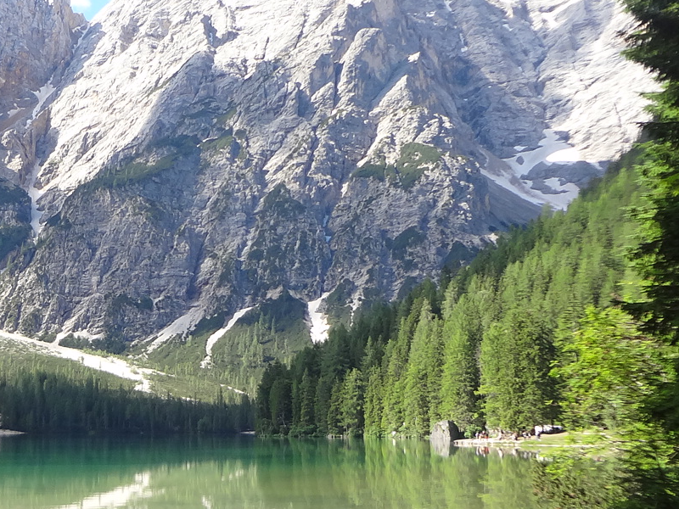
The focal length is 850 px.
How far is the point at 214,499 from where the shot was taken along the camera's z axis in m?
49.5

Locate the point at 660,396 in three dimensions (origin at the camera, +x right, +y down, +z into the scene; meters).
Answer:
(4.42, 2.04, 13.22)

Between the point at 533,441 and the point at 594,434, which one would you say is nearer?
the point at 594,434

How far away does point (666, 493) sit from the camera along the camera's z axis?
1376 centimetres

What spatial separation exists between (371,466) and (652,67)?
52645 mm

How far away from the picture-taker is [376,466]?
217 feet

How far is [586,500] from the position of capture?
23.6m

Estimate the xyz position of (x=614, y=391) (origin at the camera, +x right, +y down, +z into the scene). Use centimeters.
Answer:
(539, 282, 1875)

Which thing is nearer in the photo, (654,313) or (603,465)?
(654,313)

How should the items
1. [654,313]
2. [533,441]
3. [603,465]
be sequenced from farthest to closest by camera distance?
[533,441] > [603,465] > [654,313]

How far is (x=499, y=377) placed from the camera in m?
80.9

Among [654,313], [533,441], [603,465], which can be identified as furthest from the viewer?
[533,441]

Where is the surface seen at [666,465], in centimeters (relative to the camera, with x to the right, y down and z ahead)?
(529, 355, 1554)

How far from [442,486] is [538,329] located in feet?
120

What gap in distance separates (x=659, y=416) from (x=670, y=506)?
1.53 m

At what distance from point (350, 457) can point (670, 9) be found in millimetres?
65328

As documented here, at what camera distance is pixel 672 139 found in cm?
1656

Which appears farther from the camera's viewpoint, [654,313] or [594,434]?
[594,434]

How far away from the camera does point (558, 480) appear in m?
24.0

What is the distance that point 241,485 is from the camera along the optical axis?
2246 inches

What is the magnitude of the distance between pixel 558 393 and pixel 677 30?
60361 mm

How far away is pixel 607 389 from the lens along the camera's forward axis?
18736 millimetres

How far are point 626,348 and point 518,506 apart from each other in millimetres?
19798
